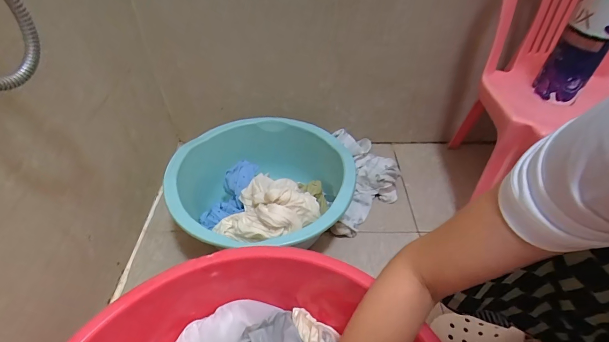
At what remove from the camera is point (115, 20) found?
2.167ft

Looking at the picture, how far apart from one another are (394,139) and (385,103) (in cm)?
12.1

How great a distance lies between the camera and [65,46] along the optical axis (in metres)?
0.493

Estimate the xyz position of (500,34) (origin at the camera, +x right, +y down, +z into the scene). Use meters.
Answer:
(0.424, -0.296, 0.697)

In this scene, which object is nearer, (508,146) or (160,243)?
(508,146)

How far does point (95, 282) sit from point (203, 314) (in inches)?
8.83

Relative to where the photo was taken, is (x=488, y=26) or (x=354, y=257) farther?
(x=488, y=26)

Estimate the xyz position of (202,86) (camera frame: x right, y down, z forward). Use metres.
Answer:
(-0.269, -0.224, 0.850)

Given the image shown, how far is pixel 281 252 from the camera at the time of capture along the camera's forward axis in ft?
1.553

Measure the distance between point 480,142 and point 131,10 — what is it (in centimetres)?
97.7

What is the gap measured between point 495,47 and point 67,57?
83.0 centimetres

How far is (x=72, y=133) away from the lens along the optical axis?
521 mm

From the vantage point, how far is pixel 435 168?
34.89 inches

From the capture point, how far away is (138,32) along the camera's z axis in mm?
711

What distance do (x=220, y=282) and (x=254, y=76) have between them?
1.736ft

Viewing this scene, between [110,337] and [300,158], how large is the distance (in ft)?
1.629

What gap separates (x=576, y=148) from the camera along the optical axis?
21.5 centimetres

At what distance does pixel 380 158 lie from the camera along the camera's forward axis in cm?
83.0

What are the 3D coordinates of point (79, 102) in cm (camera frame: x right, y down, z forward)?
(-37.3, -11.4, 53.5)

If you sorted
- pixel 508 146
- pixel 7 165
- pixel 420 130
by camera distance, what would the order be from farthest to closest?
pixel 420 130 → pixel 508 146 → pixel 7 165

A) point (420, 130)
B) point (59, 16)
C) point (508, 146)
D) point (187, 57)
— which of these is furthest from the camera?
point (420, 130)

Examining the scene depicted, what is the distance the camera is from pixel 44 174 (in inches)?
18.40

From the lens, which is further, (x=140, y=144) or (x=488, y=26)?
(x=488, y=26)
